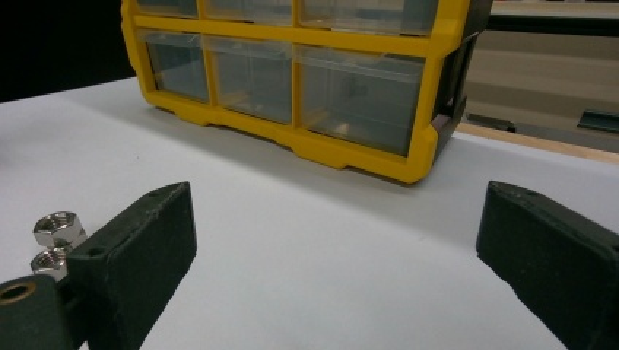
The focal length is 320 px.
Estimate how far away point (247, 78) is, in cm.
33.7
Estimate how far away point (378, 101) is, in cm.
26.5
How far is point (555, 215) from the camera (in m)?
0.067
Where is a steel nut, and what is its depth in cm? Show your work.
Position in the image: (59, 229)
Endpoints: (60, 212), (60, 245)
Span in the image = 245 - 212 = 33 px
Physical span ≈ 2.1 cm
Depth = focal length * physical span / span in the image = 320 * 2.1 / 33 = 20.4 cm
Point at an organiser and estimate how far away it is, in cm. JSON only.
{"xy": [329, 76], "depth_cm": 28.0}
